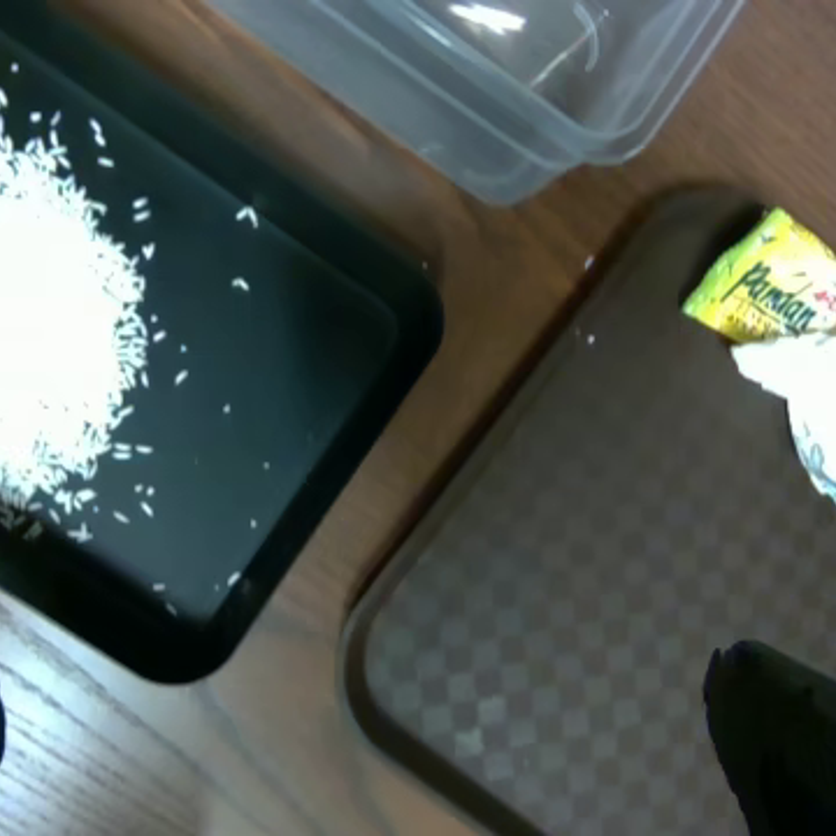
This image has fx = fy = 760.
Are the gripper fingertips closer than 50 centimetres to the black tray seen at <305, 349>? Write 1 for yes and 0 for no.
1
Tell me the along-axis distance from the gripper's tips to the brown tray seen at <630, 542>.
21.0 centimetres more.
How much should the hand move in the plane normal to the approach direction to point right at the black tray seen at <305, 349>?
It's 1.9 centimetres to the left and 4.4 centimetres down in the gripper's frame.
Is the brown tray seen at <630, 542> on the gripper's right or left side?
Right for the brown tray seen at <630, 542>.
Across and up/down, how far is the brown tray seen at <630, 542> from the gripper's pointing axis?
Aligning the claw with the brown tray seen at <630, 542> in gripper coordinates takes 12.7 centimetres to the right and 12.7 centimetres down.
